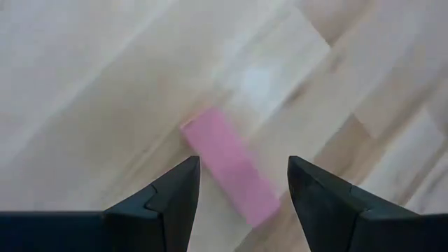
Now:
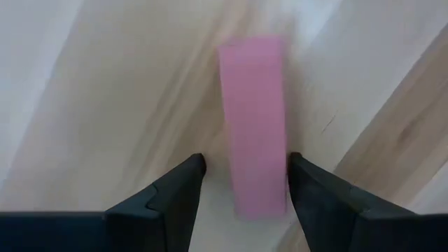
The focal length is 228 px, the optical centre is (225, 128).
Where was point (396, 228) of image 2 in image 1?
on the gripper
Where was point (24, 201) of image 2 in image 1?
out of view
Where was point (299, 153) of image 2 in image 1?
moved
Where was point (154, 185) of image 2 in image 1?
on the gripper
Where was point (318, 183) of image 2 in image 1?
on the gripper
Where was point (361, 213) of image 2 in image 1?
on the gripper
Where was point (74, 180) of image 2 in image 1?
hidden
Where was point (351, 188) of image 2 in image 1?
on the gripper
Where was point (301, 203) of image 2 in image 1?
on the gripper
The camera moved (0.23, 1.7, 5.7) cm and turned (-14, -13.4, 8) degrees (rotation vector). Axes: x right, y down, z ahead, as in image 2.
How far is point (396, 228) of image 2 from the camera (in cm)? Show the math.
Same point in image 1: it moves with the camera, so can't triangulate
Estimated depth ~ 4.7 cm
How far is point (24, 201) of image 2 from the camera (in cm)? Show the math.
Same point in image 1: out of view, so can't triangulate
Estimated depth ~ 10.1 cm
